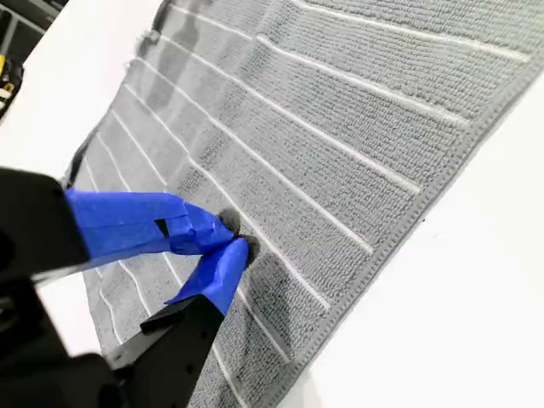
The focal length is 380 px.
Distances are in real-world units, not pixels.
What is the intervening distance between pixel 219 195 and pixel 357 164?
75mm

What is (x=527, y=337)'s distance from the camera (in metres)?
0.100

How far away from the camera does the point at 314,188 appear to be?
0.487 feet

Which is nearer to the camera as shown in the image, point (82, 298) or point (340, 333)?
point (340, 333)

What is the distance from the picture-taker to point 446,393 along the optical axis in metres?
0.109

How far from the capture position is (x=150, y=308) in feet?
0.647

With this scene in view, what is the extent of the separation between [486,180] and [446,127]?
0.021 meters

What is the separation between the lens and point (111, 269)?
236mm

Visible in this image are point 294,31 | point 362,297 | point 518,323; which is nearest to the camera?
point 518,323

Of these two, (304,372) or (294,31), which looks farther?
(294,31)

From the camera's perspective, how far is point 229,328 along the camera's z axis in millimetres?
167

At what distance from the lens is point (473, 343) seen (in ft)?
0.354

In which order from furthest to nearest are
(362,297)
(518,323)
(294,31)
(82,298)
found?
(82,298) > (294,31) > (362,297) > (518,323)

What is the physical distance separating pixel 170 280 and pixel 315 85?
0.117 meters

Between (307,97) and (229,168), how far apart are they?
51 millimetres

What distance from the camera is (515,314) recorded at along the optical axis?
0.339 feet

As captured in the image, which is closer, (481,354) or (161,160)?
(481,354)

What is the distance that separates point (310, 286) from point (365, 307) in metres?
0.023

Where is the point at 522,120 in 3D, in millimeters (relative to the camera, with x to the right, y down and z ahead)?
(74, -25, 115)

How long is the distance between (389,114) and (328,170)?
0.029m

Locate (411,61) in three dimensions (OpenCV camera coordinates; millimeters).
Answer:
(49, -51, 139)

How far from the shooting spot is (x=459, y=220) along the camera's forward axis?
0.392 feet

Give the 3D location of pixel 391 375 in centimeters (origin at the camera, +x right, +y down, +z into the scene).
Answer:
(3.6, 5.3, 12.0)
